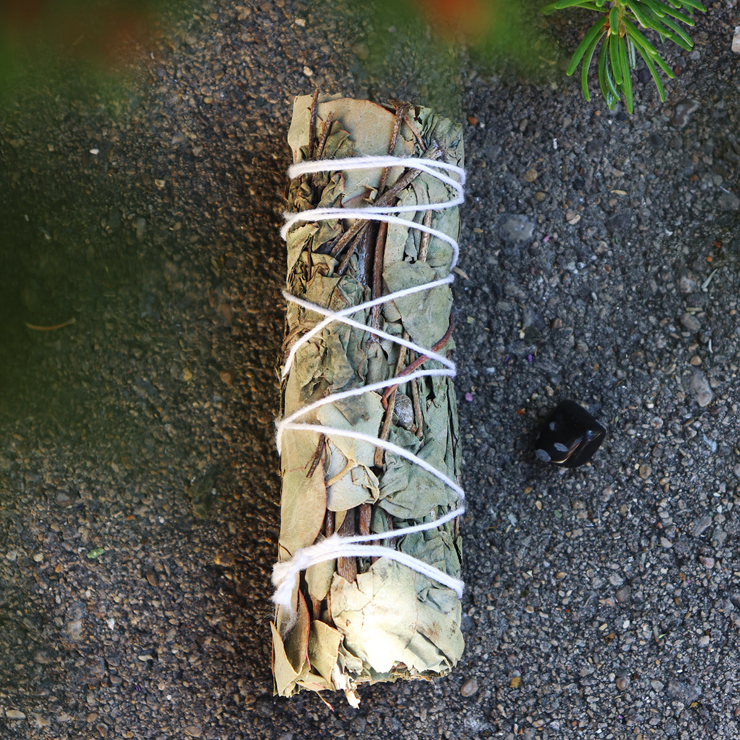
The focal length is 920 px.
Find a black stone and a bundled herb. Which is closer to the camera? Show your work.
Black stone: pixel (569, 436), depth ≈ 17.8 cm
Bundled herb: pixel (406, 415), depth ≈ 15.5 cm
Comparison: 15.5 < 17.8
Closer: bundled herb
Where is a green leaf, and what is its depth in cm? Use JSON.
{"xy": [625, 74], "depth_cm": 17.1}
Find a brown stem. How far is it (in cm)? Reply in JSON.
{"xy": [391, 406], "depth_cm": 15.2}
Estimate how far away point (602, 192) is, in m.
0.19
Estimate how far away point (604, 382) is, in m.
0.18
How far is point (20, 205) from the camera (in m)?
0.18
